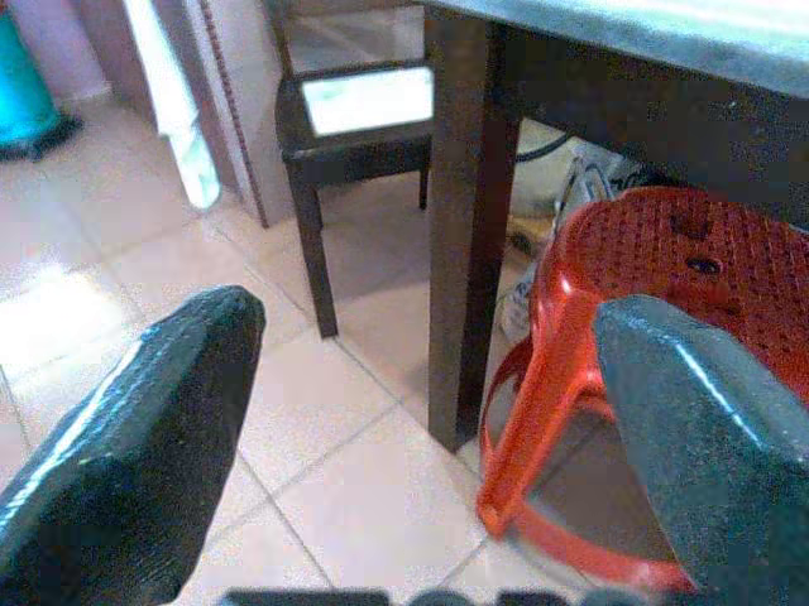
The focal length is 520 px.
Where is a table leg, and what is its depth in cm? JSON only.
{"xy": [475, 133], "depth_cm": 44.9}
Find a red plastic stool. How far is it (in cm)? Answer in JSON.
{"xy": [731, 265], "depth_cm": 50.0}
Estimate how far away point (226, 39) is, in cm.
103.2
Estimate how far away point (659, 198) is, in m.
0.58
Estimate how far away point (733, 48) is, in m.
0.25
